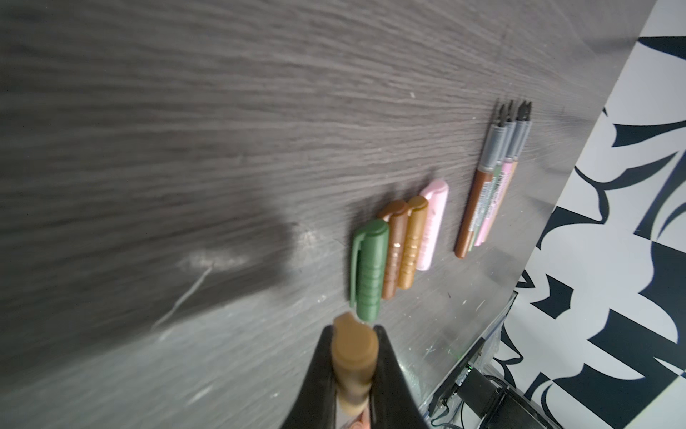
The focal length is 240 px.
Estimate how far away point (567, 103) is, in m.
0.279
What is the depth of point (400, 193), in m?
0.132
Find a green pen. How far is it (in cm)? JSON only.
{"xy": [370, 238], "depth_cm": 11.2}
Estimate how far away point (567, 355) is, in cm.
62.0
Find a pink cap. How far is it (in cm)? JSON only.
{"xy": [434, 192], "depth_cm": 13.8}
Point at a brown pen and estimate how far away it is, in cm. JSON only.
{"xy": [394, 213], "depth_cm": 12.0}
